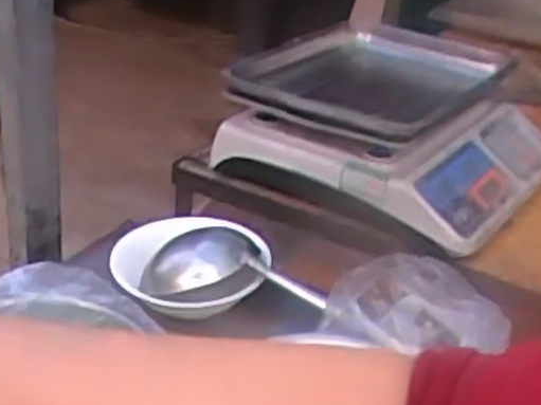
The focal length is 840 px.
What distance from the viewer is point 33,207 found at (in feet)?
3.537

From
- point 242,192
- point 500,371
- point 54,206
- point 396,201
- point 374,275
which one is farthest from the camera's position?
point 54,206

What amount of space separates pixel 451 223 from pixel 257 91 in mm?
262

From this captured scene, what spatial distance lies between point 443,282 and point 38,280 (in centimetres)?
37.2

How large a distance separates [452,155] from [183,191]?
1.048 ft

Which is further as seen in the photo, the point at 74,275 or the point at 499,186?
the point at 499,186

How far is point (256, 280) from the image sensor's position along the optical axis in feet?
2.754

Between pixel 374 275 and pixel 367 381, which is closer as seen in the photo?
pixel 367 381

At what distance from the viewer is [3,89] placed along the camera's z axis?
3.219ft

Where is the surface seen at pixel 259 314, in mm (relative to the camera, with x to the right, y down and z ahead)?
(-10, 111, 831)

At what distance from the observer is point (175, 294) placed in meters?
0.821

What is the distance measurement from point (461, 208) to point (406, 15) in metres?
1.285

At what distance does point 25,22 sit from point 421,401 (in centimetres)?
78.8

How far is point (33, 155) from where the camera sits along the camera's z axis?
1066 millimetres

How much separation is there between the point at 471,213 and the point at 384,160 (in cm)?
11.3

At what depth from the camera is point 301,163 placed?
3.039ft

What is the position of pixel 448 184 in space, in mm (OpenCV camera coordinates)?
(194, -20, 918)

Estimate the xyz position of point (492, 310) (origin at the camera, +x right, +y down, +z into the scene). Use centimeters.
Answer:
(18.9, 9.2, 71.9)

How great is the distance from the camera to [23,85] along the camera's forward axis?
39.96 inches

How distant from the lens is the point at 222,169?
99.5 centimetres

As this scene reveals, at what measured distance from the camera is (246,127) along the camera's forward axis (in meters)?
0.954

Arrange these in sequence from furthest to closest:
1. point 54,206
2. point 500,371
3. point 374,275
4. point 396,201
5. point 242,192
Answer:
point 54,206
point 242,192
point 396,201
point 374,275
point 500,371

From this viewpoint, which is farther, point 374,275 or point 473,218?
point 473,218
